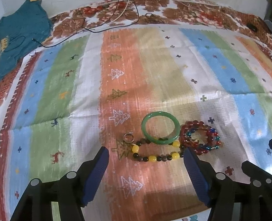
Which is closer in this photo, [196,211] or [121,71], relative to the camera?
[196,211]

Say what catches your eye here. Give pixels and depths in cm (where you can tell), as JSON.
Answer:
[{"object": "floral bedspread", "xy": [166, 7], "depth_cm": 59.1}, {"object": "red-and-blue bead bracelet", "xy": [201, 138]}, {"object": "small ring", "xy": [128, 138]}, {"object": "striped cloth", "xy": [121, 69], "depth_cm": 35.0}, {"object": "teal garment", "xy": [22, 33]}, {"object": "yellow-and-dark bead bracelet", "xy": [154, 152]}]

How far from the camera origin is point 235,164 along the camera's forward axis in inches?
7.84

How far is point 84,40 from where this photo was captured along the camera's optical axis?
45.2cm

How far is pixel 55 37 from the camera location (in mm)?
521

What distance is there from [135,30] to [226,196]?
1.844 feet

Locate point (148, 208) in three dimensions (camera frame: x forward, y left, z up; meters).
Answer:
(0.177, -0.018, -0.157)

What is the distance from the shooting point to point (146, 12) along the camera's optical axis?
569 mm

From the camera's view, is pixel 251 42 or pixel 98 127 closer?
pixel 98 127

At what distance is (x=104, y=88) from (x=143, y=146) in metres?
0.167

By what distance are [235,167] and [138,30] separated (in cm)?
53.7

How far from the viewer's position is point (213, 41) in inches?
17.43

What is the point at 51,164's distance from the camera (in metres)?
0.217

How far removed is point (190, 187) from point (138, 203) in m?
0.092

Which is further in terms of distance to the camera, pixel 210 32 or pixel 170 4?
pixel 170 4

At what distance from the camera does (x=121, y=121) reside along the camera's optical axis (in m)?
0.267

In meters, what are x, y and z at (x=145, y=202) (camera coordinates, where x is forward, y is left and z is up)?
(0.183, -0.012, -0.147)

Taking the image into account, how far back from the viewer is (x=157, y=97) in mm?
293
